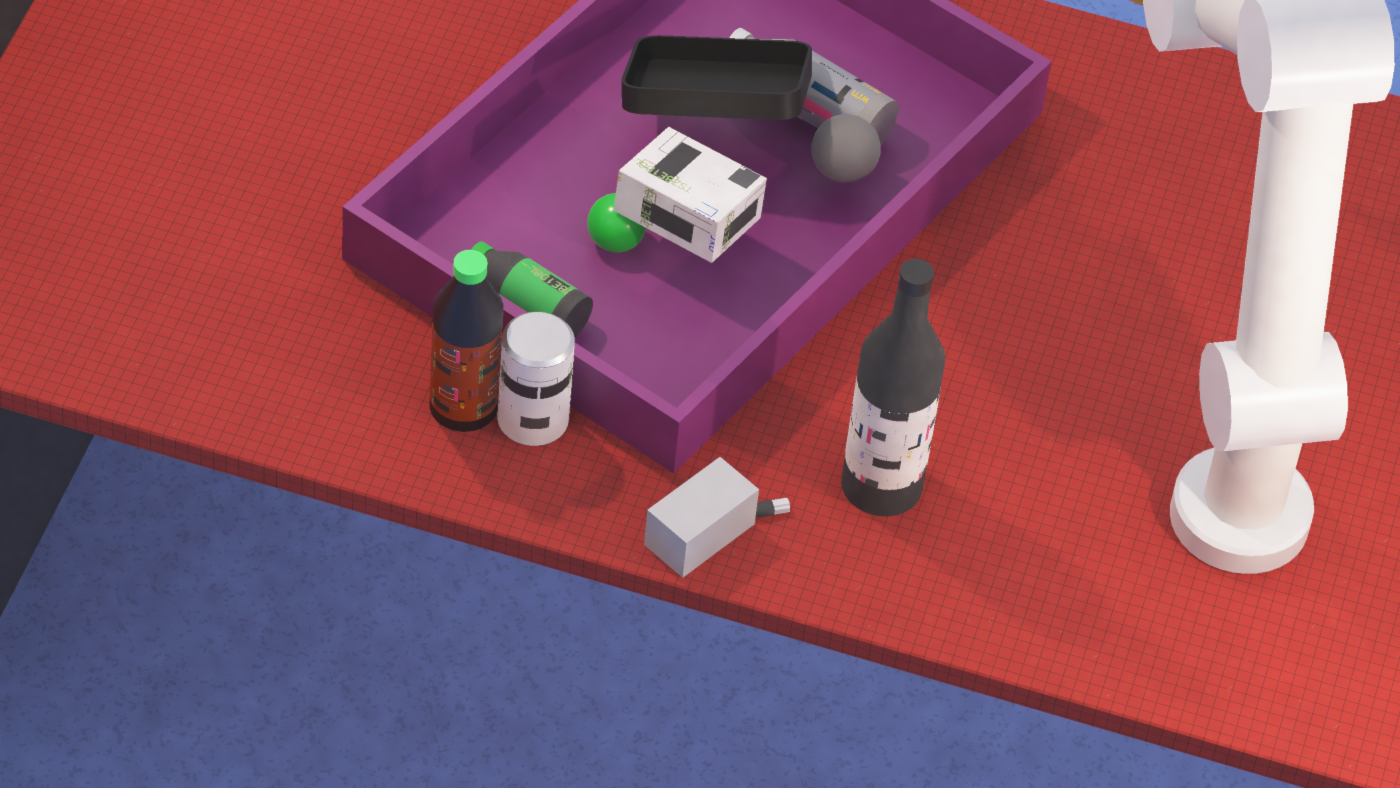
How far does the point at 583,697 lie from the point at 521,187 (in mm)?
809

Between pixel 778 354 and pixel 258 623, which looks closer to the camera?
pixel 778 354

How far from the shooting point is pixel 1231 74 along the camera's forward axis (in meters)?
4.584

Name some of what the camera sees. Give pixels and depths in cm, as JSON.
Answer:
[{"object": "block", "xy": [701, 517], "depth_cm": 411.4}, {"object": "bottle", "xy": [535, 287], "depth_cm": 427.3}]

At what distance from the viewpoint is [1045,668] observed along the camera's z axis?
4.099 meters

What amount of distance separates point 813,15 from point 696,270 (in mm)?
366

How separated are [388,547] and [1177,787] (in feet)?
3.021

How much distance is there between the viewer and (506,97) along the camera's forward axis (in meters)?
4.431

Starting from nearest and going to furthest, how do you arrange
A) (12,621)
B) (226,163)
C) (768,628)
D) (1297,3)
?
(1297,3) < (768,628) < (226,163) < (12,621)

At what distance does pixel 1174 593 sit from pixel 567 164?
2.447 feet

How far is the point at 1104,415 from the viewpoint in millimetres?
4291

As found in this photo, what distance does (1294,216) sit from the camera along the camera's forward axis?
3919mm

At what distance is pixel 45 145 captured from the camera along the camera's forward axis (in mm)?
4411

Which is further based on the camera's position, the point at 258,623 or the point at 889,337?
the point at 258,623

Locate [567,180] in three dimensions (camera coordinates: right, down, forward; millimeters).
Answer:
(-129, -207, 4427)

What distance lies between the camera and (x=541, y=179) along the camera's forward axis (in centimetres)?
442.5

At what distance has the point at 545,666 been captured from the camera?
5045mm

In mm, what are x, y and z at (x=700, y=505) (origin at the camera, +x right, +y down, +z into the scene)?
(0, 101, 4123)
